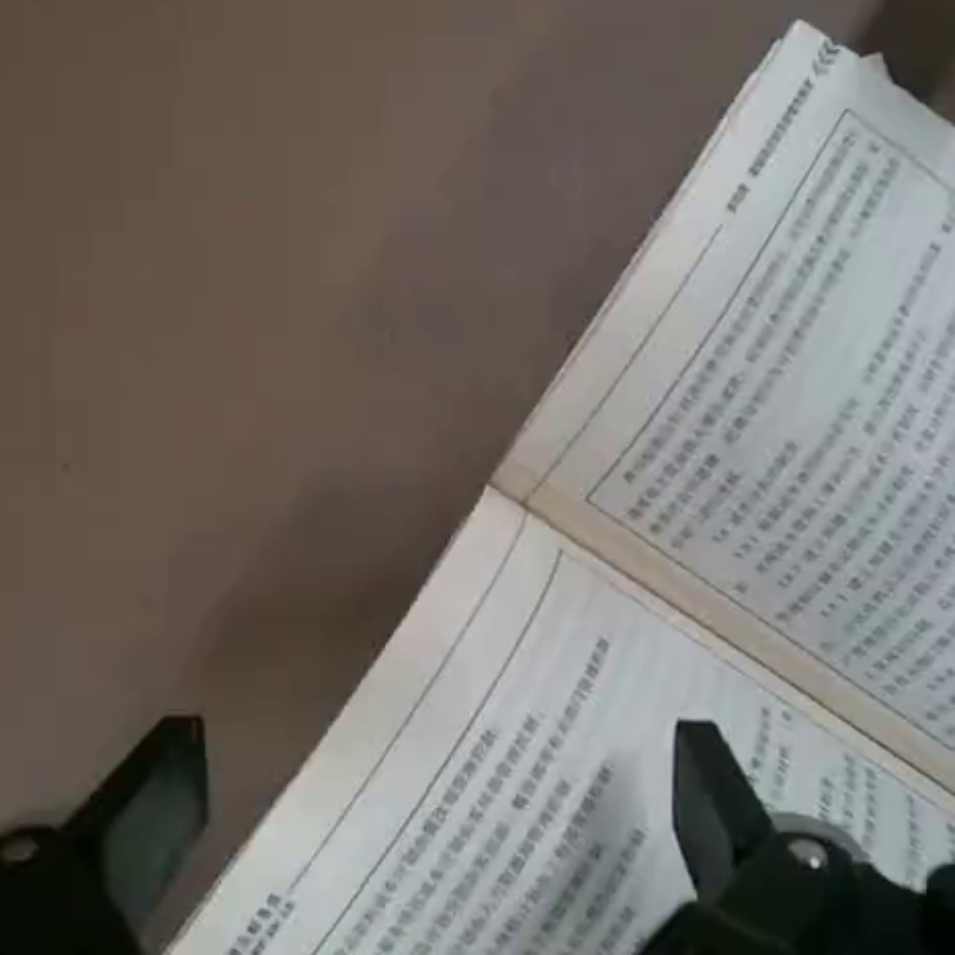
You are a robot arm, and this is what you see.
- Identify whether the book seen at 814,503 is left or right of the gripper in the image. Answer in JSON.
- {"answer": "right"}
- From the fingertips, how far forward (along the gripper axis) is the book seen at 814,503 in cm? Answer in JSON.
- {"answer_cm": 4.9}
